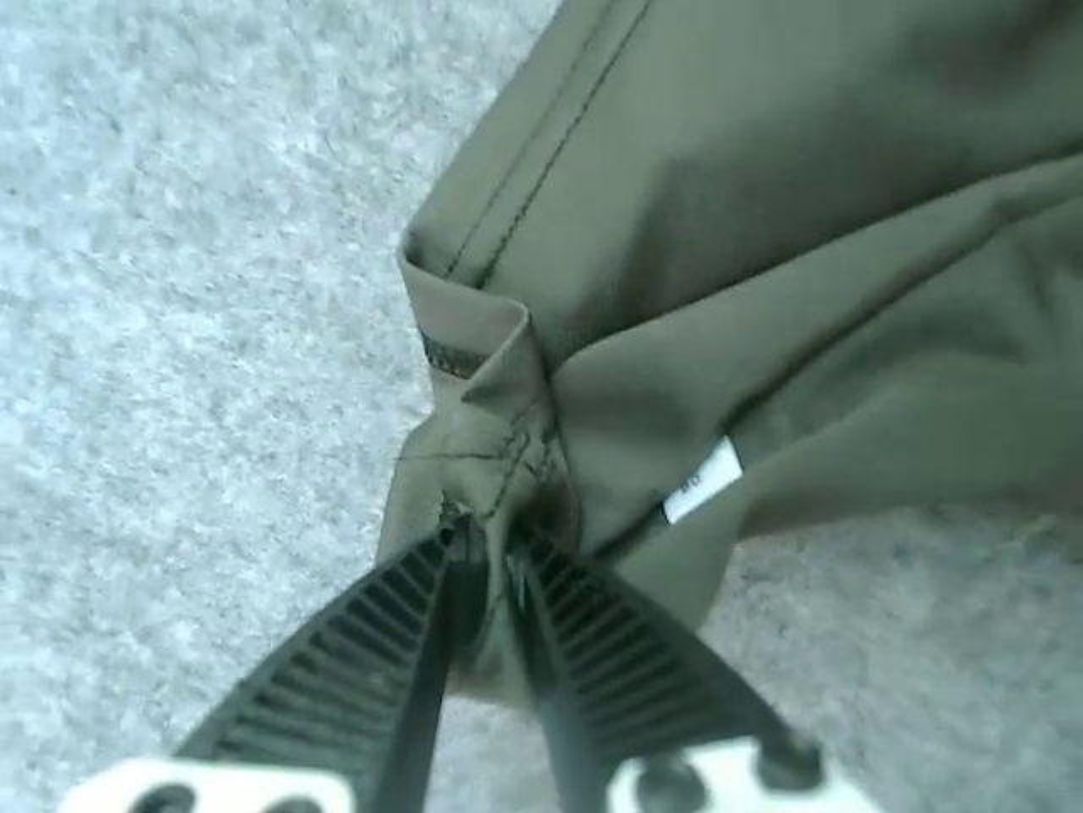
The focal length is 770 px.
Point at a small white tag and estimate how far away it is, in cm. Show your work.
Position in the image: (701, 481)
Edge pixels: (669, 524), (735, 453)
Size in pixels = √((735 - 669)² + (524 - 453)²) = 97 px
True size ≈ 1.8 cm
Distance = focal length × true size / size in pixels = 770 × 1.8 / 97 = 14.3 cm
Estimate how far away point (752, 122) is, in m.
0.130
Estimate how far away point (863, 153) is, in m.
0.132
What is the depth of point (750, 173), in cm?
13.2
